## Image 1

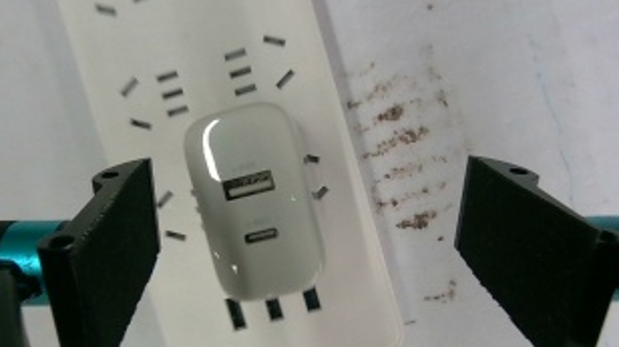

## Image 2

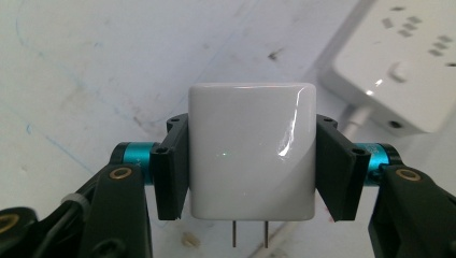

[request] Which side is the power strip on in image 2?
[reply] right
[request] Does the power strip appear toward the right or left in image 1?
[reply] left
